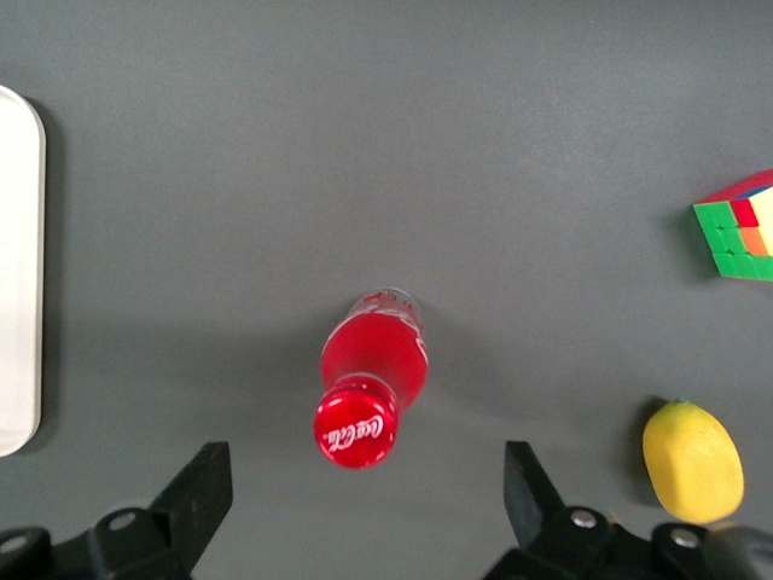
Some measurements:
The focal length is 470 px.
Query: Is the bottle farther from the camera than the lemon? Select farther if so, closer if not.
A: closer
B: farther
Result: A
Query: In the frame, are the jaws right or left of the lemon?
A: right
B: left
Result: B
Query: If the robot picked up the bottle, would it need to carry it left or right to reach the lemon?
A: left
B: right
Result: B
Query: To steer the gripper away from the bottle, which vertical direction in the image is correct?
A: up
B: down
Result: B
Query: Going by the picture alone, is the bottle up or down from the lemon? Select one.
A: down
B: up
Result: B
